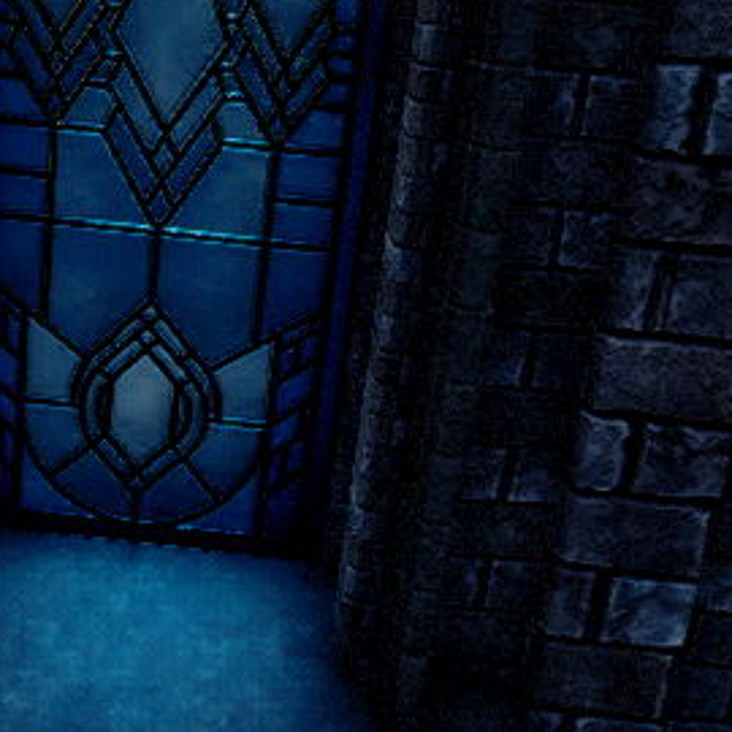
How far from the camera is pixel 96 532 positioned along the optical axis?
3.14 m

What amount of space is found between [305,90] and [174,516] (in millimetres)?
1554

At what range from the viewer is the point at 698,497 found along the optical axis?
107 inches

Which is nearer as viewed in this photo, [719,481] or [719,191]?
[719,191]

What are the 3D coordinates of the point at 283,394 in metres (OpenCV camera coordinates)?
(-0.29, 0.08, 2.99)

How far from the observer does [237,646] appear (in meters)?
2.90

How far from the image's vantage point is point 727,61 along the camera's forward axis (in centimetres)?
222

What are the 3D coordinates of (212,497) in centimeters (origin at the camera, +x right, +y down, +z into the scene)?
(-55, 44, 312)

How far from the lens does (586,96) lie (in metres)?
2.29

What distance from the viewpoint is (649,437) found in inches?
103

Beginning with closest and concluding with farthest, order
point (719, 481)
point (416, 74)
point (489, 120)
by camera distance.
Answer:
1. point (489, 120)
2. point (416, 74)
3. point (719, 481)

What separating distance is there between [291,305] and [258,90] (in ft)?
2.33

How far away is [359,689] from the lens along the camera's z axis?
9.38 feet

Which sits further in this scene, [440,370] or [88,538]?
[88,538]

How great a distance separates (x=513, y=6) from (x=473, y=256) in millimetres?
592

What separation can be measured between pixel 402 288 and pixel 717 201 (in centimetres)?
84

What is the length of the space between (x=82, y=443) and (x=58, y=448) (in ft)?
0.29

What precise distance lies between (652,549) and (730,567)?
0.29m

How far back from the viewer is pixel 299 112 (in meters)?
2.61

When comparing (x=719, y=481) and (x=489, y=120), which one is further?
(x=719, y=481)

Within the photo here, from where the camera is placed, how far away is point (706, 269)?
8.01 ft

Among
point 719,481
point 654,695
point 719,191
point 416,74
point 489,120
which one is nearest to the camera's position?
point 489,120

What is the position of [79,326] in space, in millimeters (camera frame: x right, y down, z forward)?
(-960, -136, 2826)
